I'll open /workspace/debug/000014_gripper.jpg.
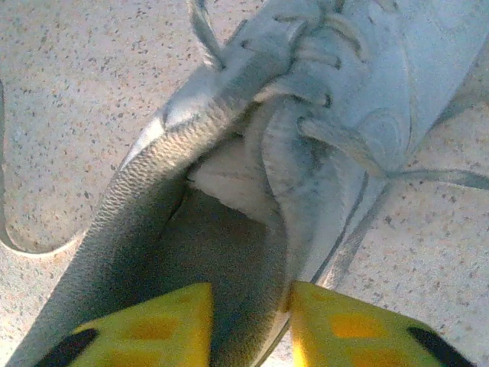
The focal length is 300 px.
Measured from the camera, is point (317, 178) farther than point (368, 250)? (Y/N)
N.
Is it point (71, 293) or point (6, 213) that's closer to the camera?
Point (71, 293).
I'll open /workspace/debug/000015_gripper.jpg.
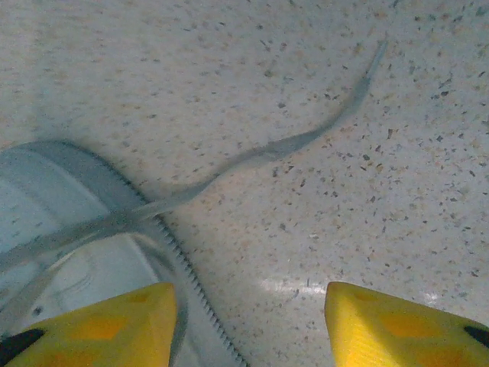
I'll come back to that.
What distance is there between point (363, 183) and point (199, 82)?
104 mm.
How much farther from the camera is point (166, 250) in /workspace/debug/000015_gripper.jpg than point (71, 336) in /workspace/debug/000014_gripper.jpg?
117 mm.
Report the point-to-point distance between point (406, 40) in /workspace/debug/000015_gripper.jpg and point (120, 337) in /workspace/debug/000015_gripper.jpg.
156 mm.
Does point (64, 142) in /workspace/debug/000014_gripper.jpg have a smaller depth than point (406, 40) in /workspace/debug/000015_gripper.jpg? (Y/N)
N.
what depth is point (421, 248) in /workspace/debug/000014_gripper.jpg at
161 mm.
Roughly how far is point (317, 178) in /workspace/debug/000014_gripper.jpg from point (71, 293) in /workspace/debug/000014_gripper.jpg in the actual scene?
84 mm.
